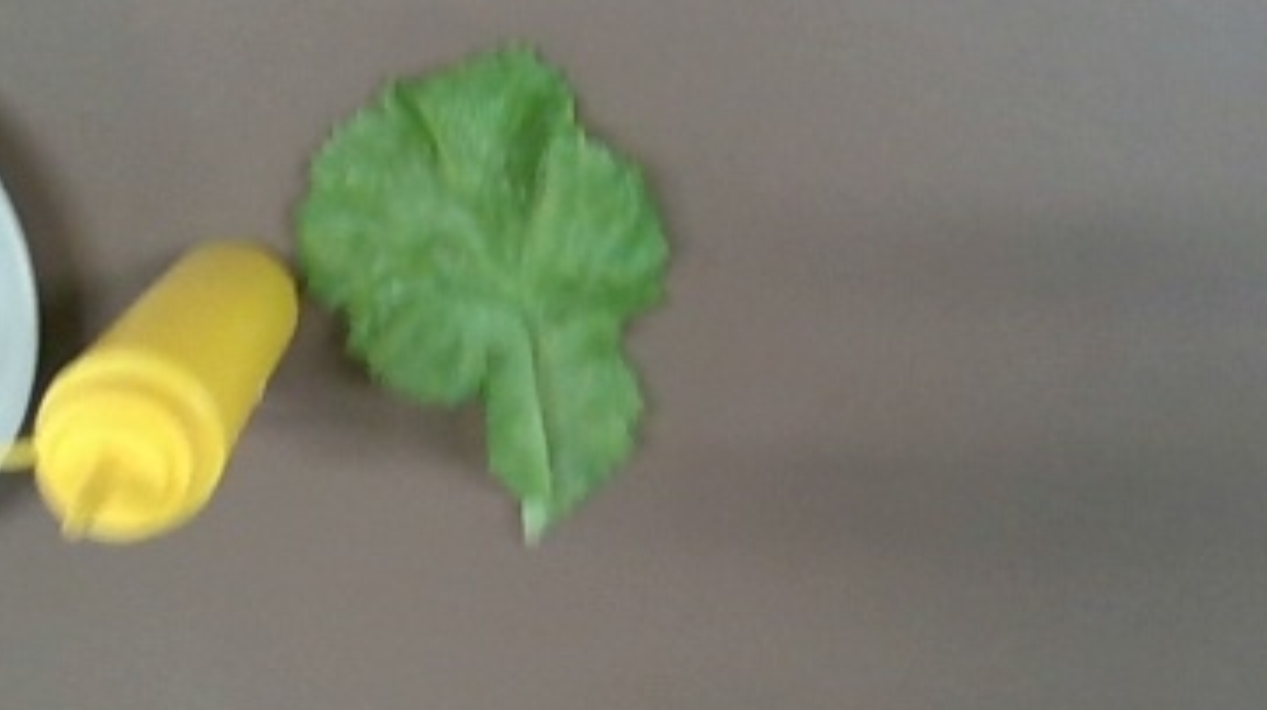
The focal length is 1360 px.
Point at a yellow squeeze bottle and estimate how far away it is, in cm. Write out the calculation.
Location: (138, 421)
Edge pixels: (86, 352), (238, 430)
Size in pixels = sqrt((238 - 86)^2 + (430 - 352)^2) = 171 px
True size ≈ 4.3 cm
Distance from the camera = focal length * true size / size in pixels = 1360 * 4.3 / 171 = 34.2 cm
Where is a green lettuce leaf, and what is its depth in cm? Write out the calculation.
Location: (481, 243)
Edge pixels: (368, 107), (637, 425)
Size in pixels = sqrt((637 - 368)^2 + (425 - 107)^2) = 417 px
True size ≈ 14.3 cm
Distance from the camera = focal length * true size / size in pixels = 1360 * 14.3 / 417 = 46.6 cm
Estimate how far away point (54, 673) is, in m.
0.517
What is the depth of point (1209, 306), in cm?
47.9
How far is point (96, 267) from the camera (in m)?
0.472
